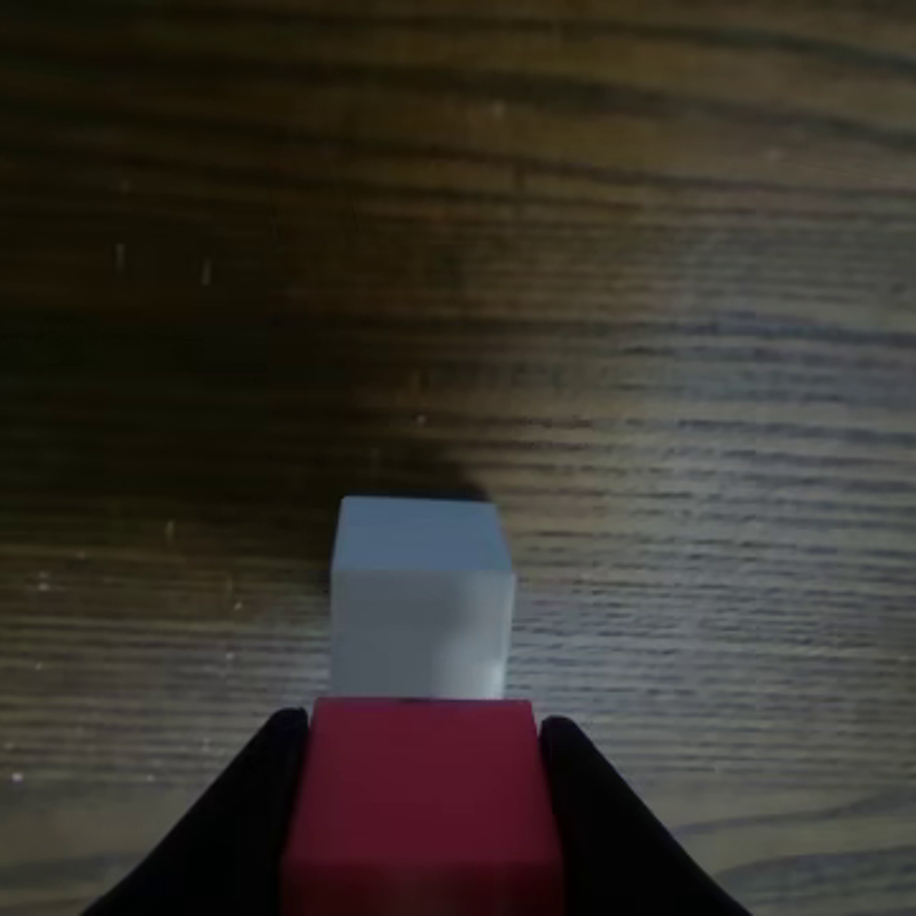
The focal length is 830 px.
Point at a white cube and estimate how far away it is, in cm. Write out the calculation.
Position in the image: (428, 599)
Endpoints: (332, 596), (515, 600)
Apparent size = √((515 − 332)² + (600 − 596)²) = 183 px
True size ≈ 2.5 cm
Distance from the camera = focal length × true size / apparent size = 830 × 2.5 / 183 = 11.3 cm
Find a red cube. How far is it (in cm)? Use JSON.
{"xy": [418, 815], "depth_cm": 7.9}
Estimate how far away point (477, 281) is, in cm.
12.7
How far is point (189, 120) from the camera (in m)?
0.119
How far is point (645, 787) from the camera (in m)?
0.158
